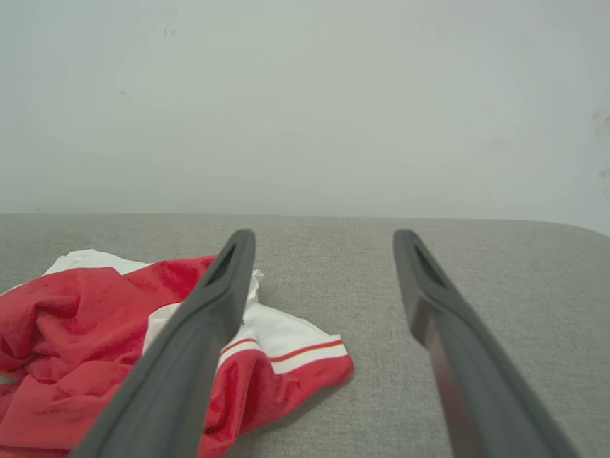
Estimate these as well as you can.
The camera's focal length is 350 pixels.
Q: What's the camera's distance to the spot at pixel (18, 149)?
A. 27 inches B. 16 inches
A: A
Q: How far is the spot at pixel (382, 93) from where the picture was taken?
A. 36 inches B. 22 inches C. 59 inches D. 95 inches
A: B
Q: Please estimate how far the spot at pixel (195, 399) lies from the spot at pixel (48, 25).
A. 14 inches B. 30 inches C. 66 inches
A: B
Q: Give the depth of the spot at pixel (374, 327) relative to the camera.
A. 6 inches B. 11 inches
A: B
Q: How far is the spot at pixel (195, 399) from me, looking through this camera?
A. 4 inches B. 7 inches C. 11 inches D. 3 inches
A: D
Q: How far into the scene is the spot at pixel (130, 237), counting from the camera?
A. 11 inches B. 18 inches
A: B
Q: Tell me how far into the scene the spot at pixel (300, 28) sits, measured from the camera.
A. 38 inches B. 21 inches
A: B
